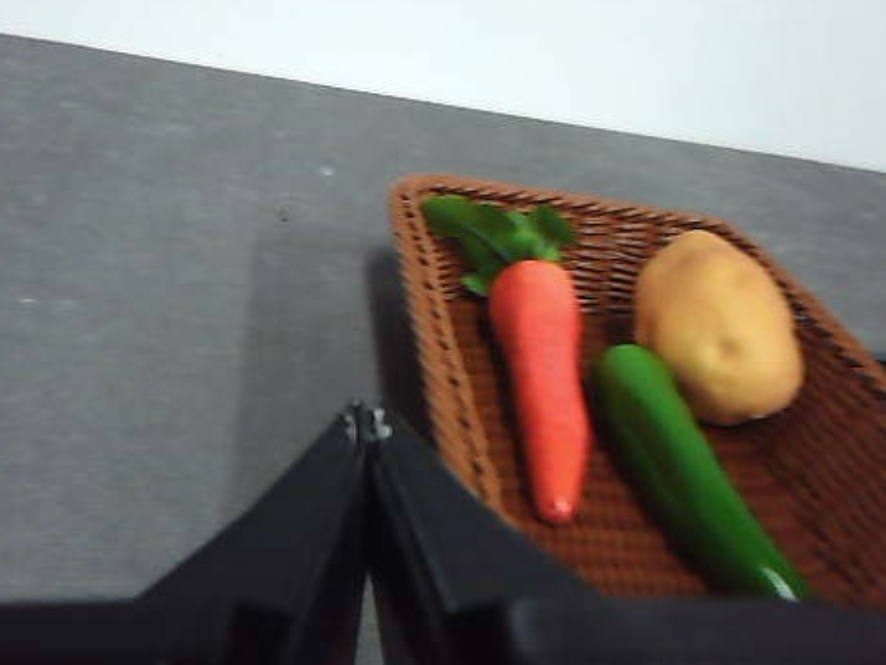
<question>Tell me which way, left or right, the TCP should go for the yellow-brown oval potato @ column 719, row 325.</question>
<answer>right</answer>
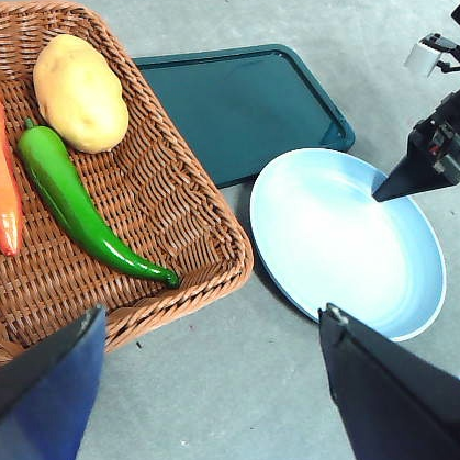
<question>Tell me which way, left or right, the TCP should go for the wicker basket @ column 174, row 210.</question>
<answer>left</answer>
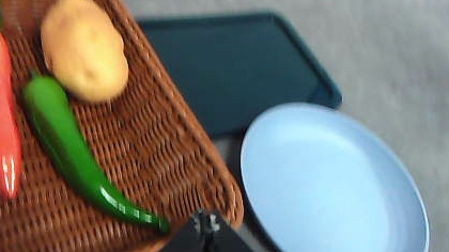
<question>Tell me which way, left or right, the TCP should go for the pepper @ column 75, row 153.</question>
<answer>left</answer>
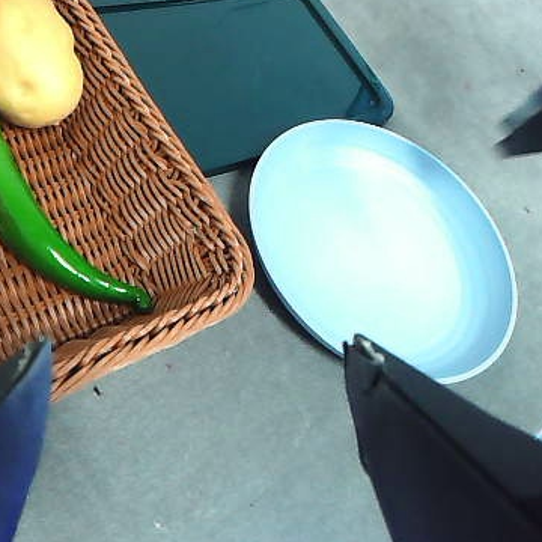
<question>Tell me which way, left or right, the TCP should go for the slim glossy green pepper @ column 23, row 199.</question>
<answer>left</answer>
